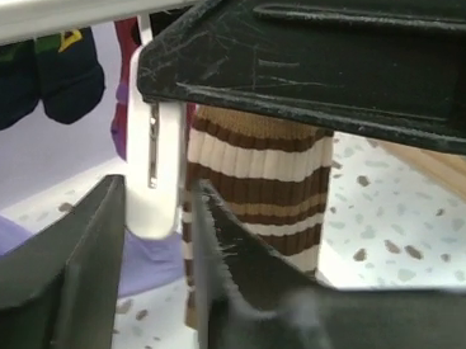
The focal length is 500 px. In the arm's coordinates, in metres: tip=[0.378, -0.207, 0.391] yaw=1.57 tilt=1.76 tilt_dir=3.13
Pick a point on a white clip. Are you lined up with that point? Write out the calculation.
White clip: at (155, 127)
Going straight down, the gripper lands at: (157, 188)
Gap right in the picture ≈ 0.002 m
Gap up in the picture ≈ 0.000 m
Picture right, in the arm's axes = (cos(yaw), sin(yaw)) = (cos(1.57), sin(1.57)) = (0.001, 1.000)
Picture up, in the arm's axes = (-sin(yaw), cos(yaw)) = (-1.000, 0.001)
Move = gap right × picture right + gap up × picture up = 0.002 × (0.001, 1.000) + 0.000 × (-1.000, 0.001) = (0.000, 0.002) m
Goal = tip + move = (0.378, -0.207) + (0.000, 0.002) = (0.378, -0.205) m
Distance to move = √(0.000² + 0.002²) = 0.002 m
Lined up (within 0.02 m)? 0.002 < 0.02, so yes
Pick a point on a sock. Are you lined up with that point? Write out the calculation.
Sock: at (67, 65)
Going straight down, the gripper lands at: (157, 188)
Gap right in the picture ≈ -0.101 m
Gap up in the picture ≈ 0.274 m
Picture right, in the arm's axes = (cos(yaw), sin(yaw)) = (cos(1.57), sin(1.57)) = (0.001, 1.000)
Picture up, in the arm's axes = (-sin(yaw), cos(yaw)) = (-1.000, 0.001)
Move = gap right × picture right + gap up × picture up = -0.101 × (0.001, 1.000) + 0.274 × (-1.000, 0.001) = (-0.274, -0.101) m
Goal = tip + move = (0.378, -0.207) + (-0.274, -0.101) = (0.104, -0.308) m
Distance to move = √((-0.274)² + (-0.101)²) = 0.292 m
Lined up (within 0.02 m)? 0.292 ≥ 0.02, so no
